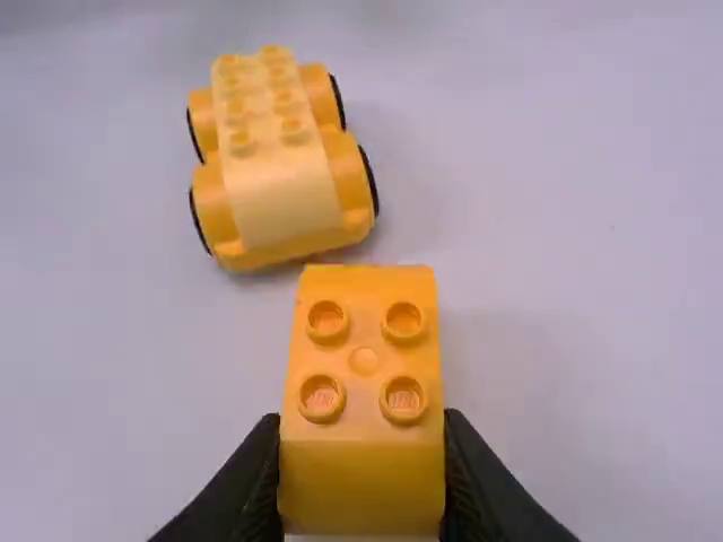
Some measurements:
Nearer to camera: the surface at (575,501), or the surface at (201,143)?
the surface at (575,501)

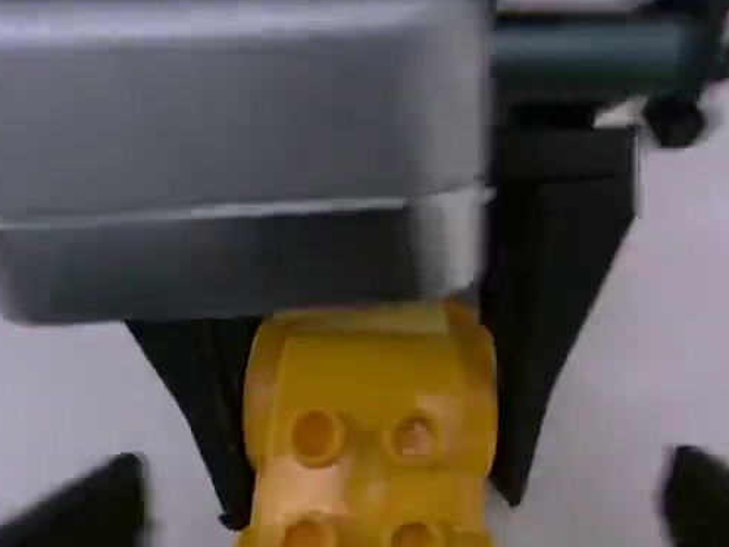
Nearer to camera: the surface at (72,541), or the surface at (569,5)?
the surface at (72,541)

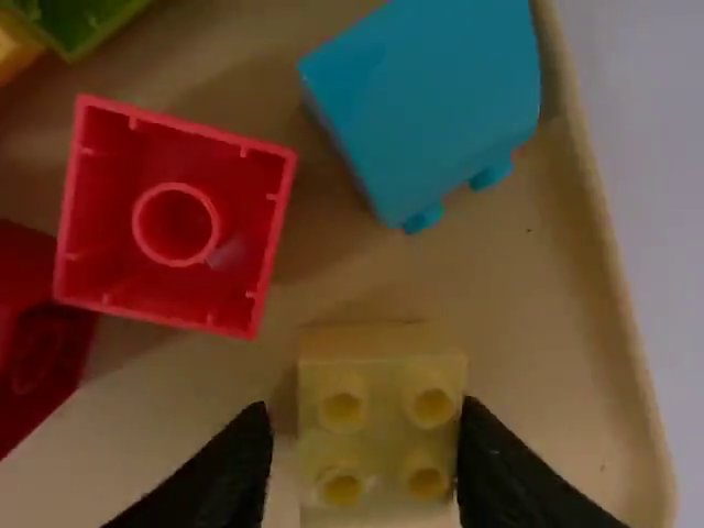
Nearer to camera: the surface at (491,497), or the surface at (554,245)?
the surface at (491,497)

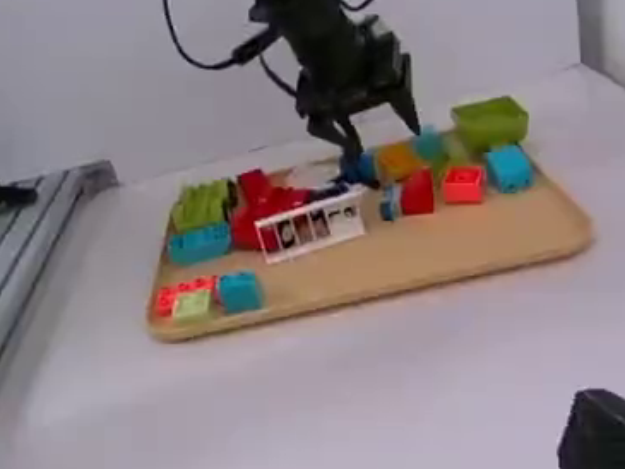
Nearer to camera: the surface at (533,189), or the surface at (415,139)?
the surface at (533,189)

